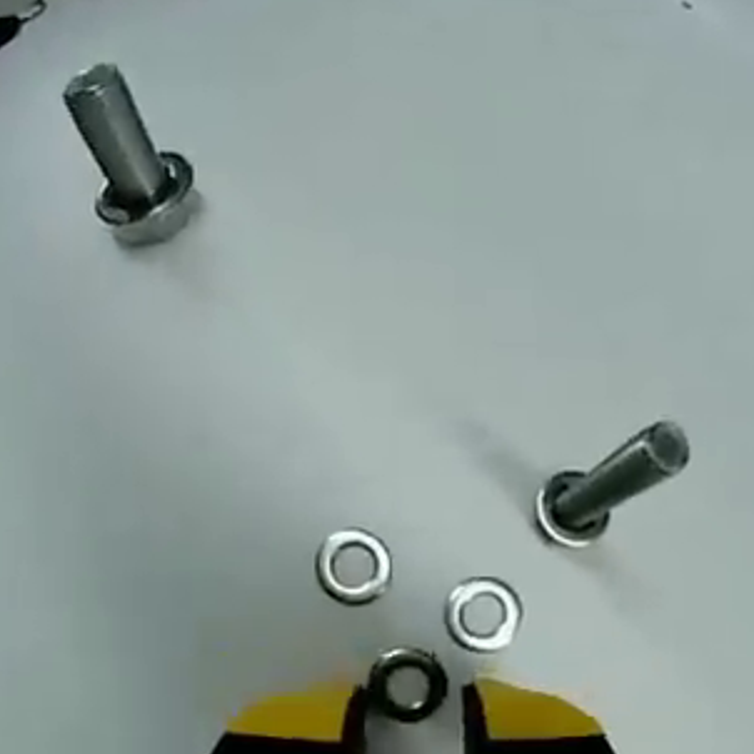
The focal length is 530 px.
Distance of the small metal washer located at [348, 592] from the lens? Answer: Approx. 13.1cm.
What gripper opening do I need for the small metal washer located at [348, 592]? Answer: Approx. 1.9cm.
